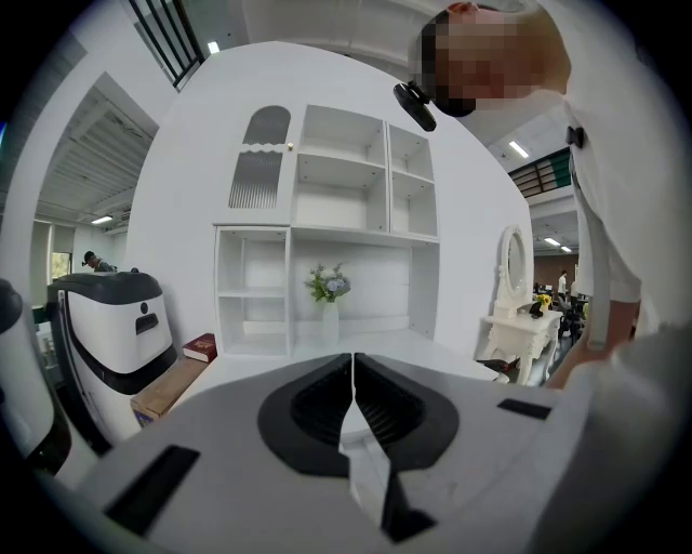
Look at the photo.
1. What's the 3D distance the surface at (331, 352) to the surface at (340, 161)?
About 0.837 m.
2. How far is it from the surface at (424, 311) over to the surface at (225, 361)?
About 0.968 m.
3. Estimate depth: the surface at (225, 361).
About 0.483 m.
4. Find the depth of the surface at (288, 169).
About 0.544 m.
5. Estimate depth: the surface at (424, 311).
About 0.855 m.
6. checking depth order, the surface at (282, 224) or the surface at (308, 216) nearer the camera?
The surface at (282, 224).
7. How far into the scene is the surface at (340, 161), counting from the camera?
About 0.633 m.
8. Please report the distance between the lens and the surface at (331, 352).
About 0.666 m.
